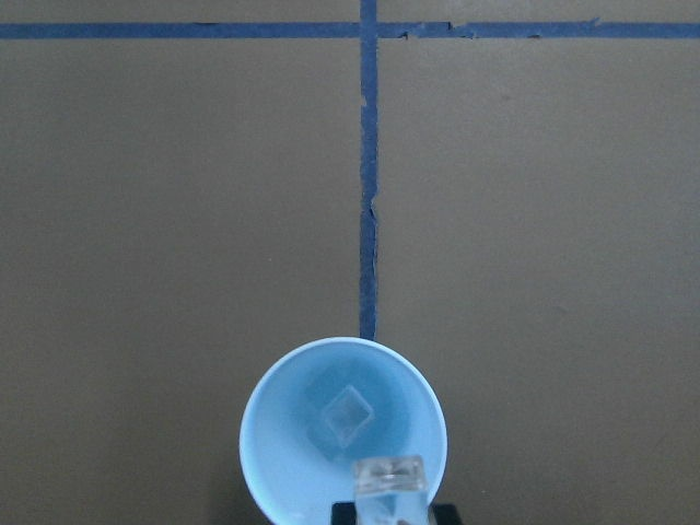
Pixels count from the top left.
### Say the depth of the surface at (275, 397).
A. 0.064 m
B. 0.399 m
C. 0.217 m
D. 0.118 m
C

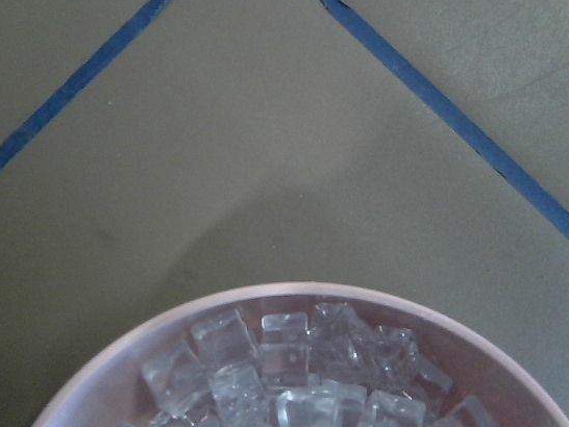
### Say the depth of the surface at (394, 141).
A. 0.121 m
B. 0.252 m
B

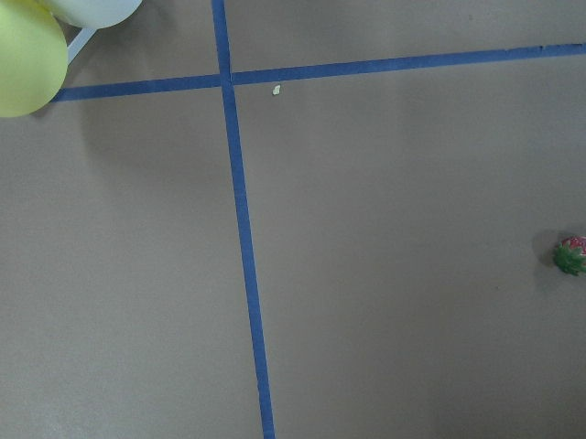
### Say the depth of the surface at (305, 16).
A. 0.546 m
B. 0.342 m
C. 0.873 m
B

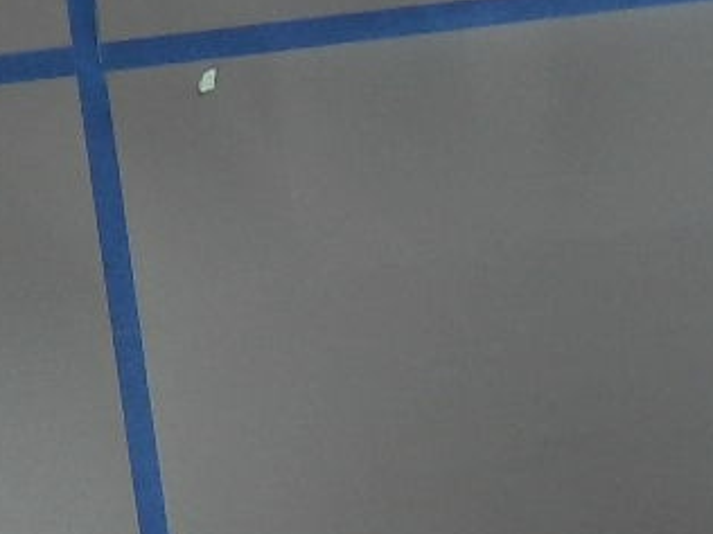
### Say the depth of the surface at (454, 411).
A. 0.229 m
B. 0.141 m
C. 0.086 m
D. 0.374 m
D

